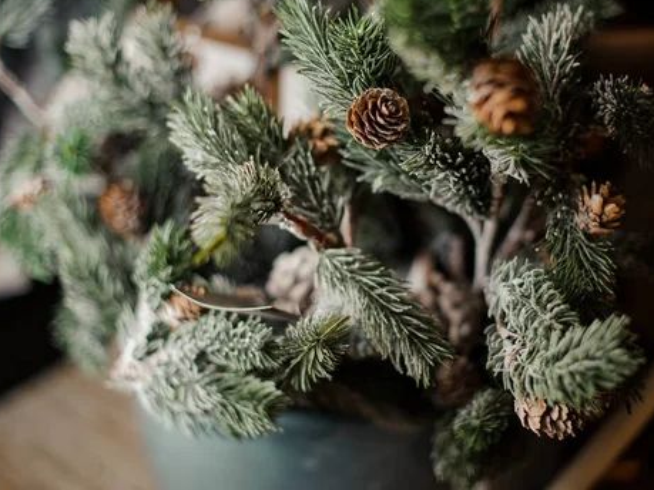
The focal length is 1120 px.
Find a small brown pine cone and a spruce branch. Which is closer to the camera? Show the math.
Small brown pine cone: pixel (505, 96), depth ≈ 40.7 cm
Spruce branch: pixel (208, 375), depth ≈ 49.7 cm
Depths: 40.7 < 49.7
Closer: small brown pine cone
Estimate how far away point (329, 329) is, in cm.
46.7
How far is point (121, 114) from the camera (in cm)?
57.5
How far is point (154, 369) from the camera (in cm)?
51.1
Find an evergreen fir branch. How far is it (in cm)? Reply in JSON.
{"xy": [432, 14], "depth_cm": 39.6}
